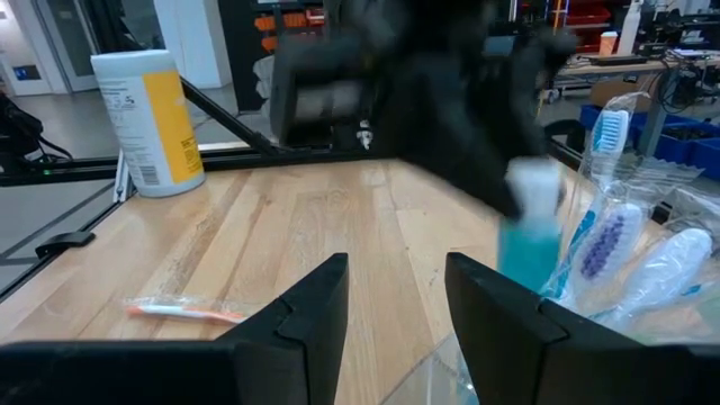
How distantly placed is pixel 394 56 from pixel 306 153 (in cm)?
51.9

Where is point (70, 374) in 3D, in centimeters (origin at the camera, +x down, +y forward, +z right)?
(1.7, 3.5, -2.9)

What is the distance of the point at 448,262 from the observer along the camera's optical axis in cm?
10.8

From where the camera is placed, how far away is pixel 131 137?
1.754 ft

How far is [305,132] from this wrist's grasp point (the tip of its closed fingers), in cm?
9.1

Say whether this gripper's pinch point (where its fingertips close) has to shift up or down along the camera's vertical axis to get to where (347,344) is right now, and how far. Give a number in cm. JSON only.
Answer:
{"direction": "down", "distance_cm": 9.5}

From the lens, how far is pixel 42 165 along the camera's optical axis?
66.9 centimetres

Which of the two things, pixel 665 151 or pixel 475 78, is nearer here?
pixel 475 78

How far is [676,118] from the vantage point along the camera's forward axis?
2752 mm

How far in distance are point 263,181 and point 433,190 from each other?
283 mm

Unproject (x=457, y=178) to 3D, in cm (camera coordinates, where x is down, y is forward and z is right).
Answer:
(-1.2, 17.4, 4.6)

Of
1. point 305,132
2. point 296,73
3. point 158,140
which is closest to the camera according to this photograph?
point 296,73

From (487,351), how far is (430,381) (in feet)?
0.68

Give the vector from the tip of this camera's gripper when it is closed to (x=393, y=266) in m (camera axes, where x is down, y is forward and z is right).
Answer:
(0.047, 0.277, 0.023)

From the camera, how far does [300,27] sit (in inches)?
91.70

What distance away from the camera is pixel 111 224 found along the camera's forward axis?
507mm

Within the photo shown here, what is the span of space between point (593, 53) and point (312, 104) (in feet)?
9.99

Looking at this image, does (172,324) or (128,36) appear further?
(128,36)

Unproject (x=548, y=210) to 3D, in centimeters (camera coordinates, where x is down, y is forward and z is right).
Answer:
(0.3, 16.9, 8.7)

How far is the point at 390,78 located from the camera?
0.17 metres

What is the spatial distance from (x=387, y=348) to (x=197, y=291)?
0.662 feet

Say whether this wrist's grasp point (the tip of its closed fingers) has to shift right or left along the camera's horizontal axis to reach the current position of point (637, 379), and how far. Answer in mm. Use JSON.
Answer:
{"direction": "right", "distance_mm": 21}

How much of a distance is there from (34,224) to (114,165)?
8.007 feet

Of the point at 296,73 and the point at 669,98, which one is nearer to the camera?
the point at 296,73

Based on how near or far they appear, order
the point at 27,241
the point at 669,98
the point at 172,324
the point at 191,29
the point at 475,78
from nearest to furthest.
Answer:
1. the point at 475,78
2. the point at 172,324
3. the point at 27,241
4. the point at 669,98
5. the point at 191,29

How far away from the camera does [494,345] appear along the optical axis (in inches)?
2.96

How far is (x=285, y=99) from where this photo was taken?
154mm
